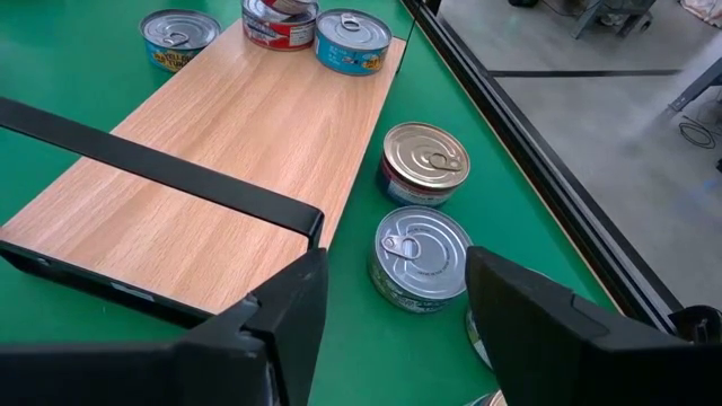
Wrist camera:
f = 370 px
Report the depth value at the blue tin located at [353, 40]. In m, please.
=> I'd say 0.392 m.
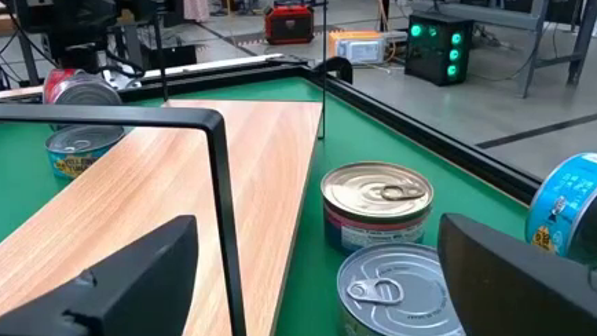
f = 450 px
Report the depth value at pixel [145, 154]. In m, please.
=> I'd say 0.398 m.
